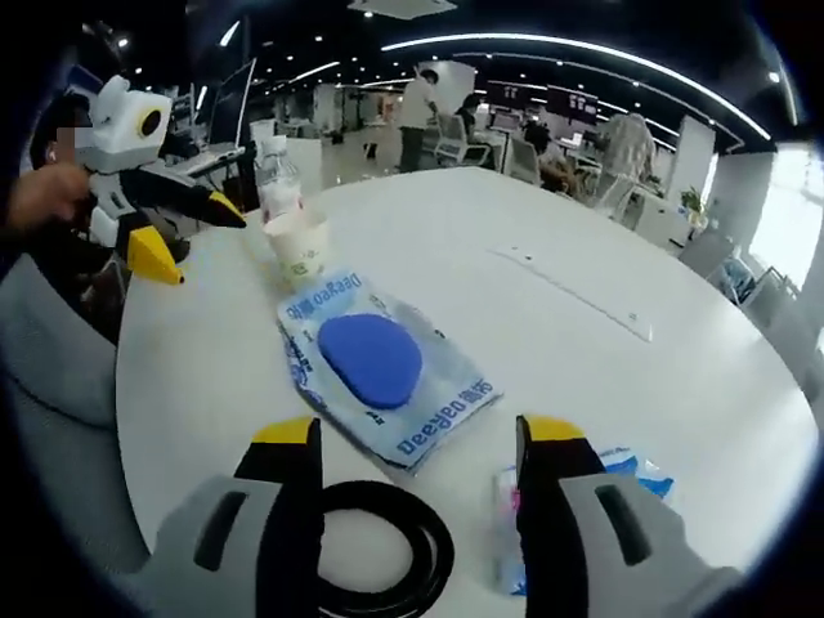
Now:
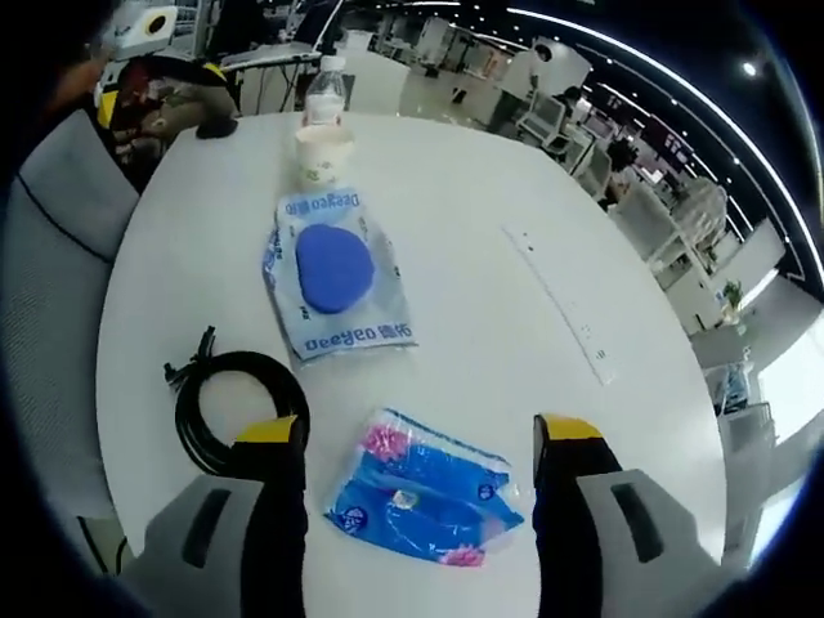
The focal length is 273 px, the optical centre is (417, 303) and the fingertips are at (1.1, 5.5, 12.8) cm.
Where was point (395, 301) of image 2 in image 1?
[457, 363]
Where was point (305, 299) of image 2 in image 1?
[365, 402]
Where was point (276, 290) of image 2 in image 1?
[327, 406]
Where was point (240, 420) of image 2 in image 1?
[370, 565]
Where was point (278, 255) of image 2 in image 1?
[307, 367]
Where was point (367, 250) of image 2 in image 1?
[397, 325]
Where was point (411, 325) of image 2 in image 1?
[485, 378]
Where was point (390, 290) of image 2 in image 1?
[444, 354]
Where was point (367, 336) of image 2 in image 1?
[457, 410]
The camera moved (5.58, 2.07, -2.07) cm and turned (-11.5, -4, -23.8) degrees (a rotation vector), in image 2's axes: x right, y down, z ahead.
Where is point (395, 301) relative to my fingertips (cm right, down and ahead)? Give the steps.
Match in image 1: (457, 363)
Lens distortion: small
With the camera's turn undone = (457, 363) rotated by (11.5, 4, 23.8) degrees = (459, 324)
Shift in x = 459 − 395 = 64 px
Pixels from centre = 459 − 417 = 42 px
Depth = (focal length × move right − pixels from centre × move ahead) / shift = (273 × 5.58 − 42 × (-2.07)) / 64 = (1523.34 − (-86.94)) / 64 = 1610.28 / 64 = 25.2 cm
Right of the camera = (x − centre x) × depth / focal length = (395 − 417) × 25.2 / 273 = -2.0 cm
Down from the camera = (y − centre y) × depth / focal length = (301 − 303) × 25.2 / 273 = -0.2 cm
From the fingertips = (right, down, depth) − fingertips = (-2.0, -0.2, 25.2) − (1.1, 5.5, 12.8) = (-3.1, -5.7, 12.4) cm
Between the fingers? no
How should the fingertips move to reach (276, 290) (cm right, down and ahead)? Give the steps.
Match in image 1: (327, 406)
Lens distortion: too large to triangulate
Depth ≈ 22.5 cm
Right of the camera ≈ -12.9 cm
Down from the camera ≈ -1.2 cm
From the fingertips = (right, down, depth) − fingertips = (-12.9, -1.2, 22.5) − (1.1, 5.5, 12.8) = (-14.0, -6.7, 9.7) cm
Between the fingers? no
